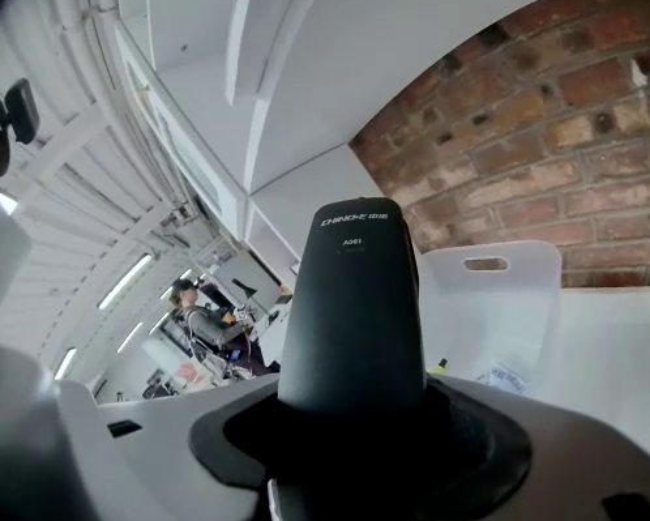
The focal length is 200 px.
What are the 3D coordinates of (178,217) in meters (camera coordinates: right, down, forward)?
(-2.248, -0.681, 2.737)

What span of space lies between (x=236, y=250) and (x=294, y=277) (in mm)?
2704

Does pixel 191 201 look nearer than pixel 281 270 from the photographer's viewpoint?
No

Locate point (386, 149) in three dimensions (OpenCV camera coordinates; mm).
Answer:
(131, -252, 402)

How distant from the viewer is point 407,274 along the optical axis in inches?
3.69

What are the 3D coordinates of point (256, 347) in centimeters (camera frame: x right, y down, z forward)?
(-59.6, 72.5, 156.4)

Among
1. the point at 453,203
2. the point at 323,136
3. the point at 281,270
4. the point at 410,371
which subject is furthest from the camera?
the point at 281,270

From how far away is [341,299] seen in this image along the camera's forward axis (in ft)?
0.296

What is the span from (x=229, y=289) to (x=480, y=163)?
2578mm

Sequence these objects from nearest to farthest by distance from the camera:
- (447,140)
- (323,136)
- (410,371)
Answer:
(410,371), (323,136), (447,140)

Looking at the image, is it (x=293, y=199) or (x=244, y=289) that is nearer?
(x=293, y=199)

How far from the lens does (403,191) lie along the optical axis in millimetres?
445

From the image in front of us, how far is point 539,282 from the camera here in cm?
20.2

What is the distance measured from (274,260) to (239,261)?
6.926 feet

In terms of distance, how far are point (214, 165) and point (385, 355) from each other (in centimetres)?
32.8

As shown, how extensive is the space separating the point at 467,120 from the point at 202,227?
4292 millimetres

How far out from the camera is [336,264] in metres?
0.099

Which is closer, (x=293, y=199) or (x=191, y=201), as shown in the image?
(x=293, y=199)

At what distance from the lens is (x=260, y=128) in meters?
0.159

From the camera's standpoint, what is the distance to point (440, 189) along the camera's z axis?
0.370 meters

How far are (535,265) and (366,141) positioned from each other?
16.72 inches

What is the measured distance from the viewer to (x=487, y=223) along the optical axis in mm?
330

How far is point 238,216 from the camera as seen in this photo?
0.356 m
